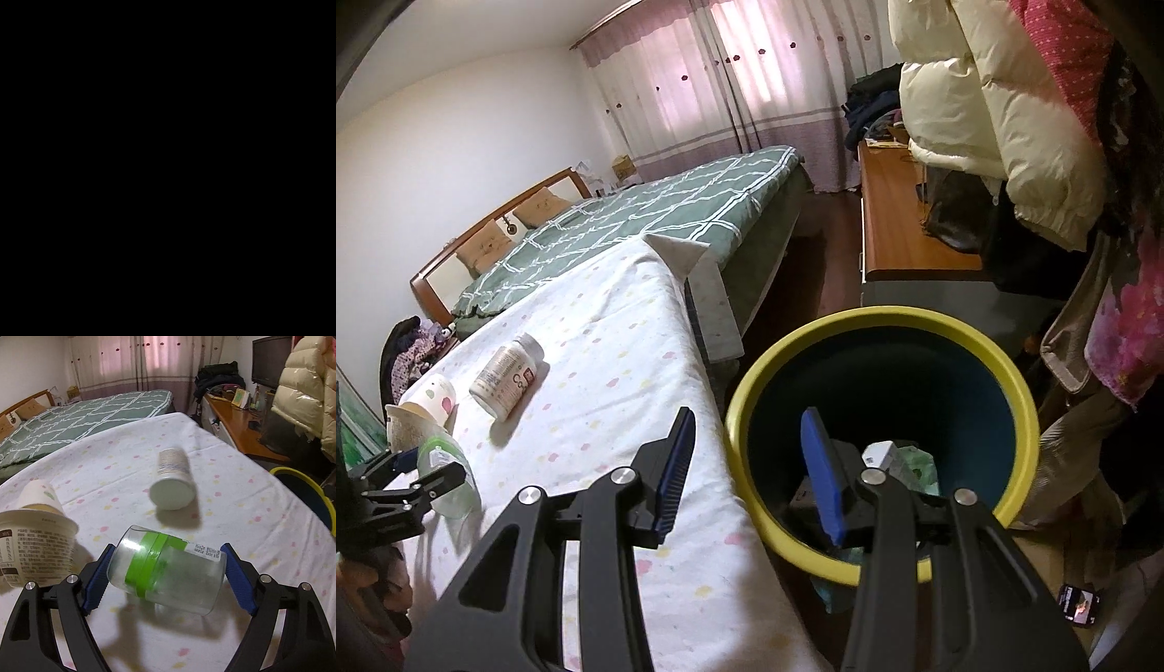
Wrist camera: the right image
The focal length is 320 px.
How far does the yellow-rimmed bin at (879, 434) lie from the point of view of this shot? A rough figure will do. Looks like 35 centimeters.
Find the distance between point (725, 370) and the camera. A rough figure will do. 67 centimeters.
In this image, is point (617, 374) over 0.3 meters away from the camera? No
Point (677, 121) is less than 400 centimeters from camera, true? Yes
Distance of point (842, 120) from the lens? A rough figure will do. Approximately 211 centimeters.
